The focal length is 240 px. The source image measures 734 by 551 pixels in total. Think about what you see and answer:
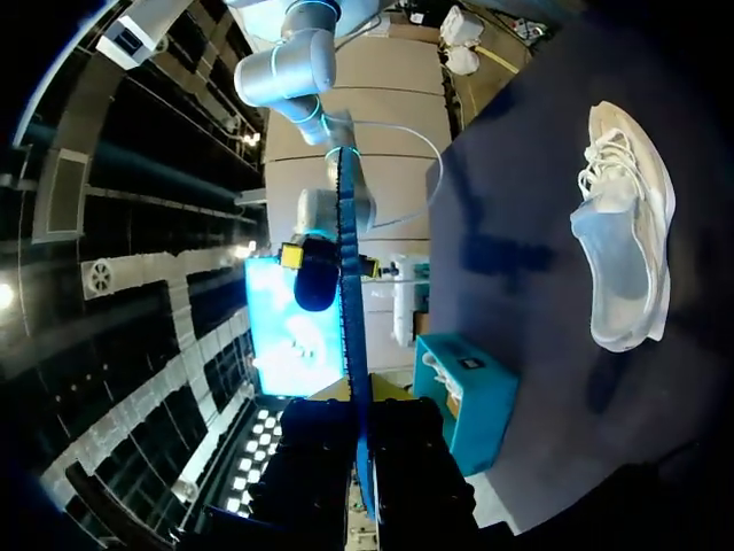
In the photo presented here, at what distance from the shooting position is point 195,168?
4.392 metres

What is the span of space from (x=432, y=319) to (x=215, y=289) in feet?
20.901

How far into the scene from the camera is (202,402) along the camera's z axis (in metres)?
4.580

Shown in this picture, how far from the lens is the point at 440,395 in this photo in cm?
78.2

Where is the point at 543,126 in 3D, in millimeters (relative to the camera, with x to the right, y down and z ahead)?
(320, -277, 278)

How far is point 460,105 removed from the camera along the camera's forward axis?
6.013 ft

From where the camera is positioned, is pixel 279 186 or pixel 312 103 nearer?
pixel 312 103

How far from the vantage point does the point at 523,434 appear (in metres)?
0.348

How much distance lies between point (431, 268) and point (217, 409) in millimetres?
6979

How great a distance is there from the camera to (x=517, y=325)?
430 millimetres

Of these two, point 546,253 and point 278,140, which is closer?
point 546,253

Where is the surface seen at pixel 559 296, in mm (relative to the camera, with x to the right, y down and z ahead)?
(326, 26, 310)

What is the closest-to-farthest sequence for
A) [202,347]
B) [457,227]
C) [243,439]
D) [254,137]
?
[457,227], [202,347], [243,439], [254,137]

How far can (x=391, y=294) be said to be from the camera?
223.4 centimetres

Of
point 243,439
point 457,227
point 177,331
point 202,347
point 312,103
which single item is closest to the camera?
point 312,103

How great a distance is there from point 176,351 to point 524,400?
6001 mm

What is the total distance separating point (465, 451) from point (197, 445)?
6739mm

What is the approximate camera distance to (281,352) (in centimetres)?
158.1

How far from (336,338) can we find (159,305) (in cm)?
462.5

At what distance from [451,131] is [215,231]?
6.147m

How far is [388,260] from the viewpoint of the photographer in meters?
2.348

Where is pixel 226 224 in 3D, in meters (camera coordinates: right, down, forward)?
(-4.023, -1.660, 6.116)

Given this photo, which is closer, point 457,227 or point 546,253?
point 546,253
